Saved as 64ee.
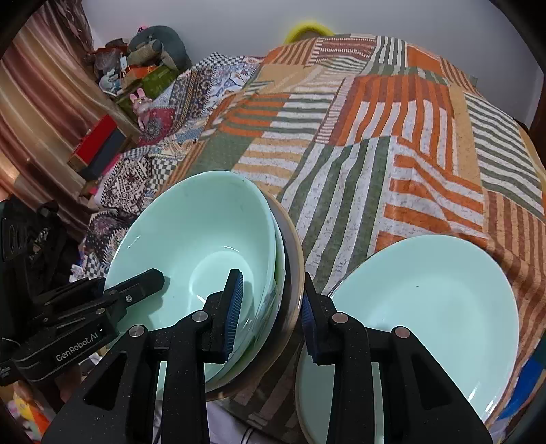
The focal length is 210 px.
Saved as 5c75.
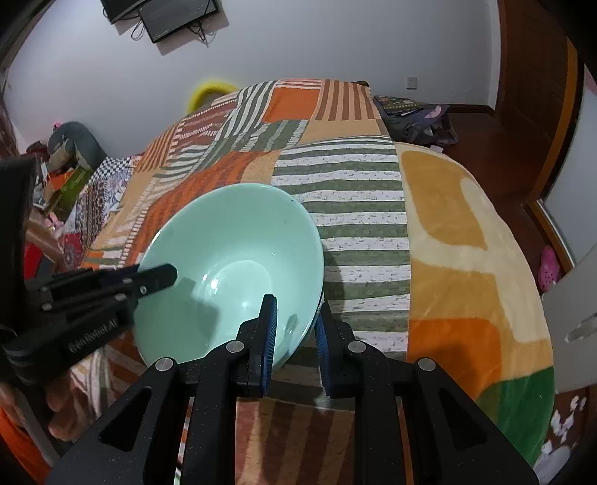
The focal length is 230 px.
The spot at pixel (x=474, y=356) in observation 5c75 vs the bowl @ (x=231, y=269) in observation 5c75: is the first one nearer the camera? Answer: yes
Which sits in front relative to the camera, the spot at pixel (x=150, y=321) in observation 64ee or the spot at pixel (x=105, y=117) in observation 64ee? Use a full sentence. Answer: For the spot at pixel (x=150, y=321) in observation 64ee versus the spot at pixel (x=105, y=117) in observation 64ee, closer to the camera is the spot at pixel (x=150, y=321) in observation 64ee.
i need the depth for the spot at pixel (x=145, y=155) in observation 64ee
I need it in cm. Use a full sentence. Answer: Along the camera's viewing axis, the spot at pixel (x=145, y=155) in observation 64ee is 57.0 centimetres out.
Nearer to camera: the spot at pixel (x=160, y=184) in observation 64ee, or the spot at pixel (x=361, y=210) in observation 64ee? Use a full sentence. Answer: For the spot at pixel (x=160, y=184) in observation 64ee versus the spot at pixel (x=361, y=210) in observation 64ee, closer to the camera is the spot at pixel (x=361, y=210) in observation 64ee.
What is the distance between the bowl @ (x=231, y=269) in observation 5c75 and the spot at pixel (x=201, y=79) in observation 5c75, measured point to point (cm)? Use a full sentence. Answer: The distance from the bowl @ (x=231, y=269) in observation 5c75 to the spot at pixel (x=201, y=79) in observation 5c75 is 137.2 centimetres.
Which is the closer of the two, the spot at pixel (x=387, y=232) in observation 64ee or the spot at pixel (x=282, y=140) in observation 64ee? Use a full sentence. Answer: Checking the spot at pixel (x=387, y=232) in observation 64ee against the spot at pixel (x=282, y=140) in observation 64ee, the one with less depth is the spot at pixel (x=387, y=232) in observation 64ee.
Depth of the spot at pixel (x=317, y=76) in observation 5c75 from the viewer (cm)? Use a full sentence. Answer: Judging by eye, the spot at pixel (x=317, y=76) in observation 5c75 is 109.2 centimetres from the camera.
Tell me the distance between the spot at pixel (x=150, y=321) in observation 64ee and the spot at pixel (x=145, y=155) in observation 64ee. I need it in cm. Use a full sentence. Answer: Taking depth into account, the spot at pixel (x=150, y=321) in observation 64ee and the spot at pixel (x=145, y=155) in observation 64ee are 60.6 centimetres apart.
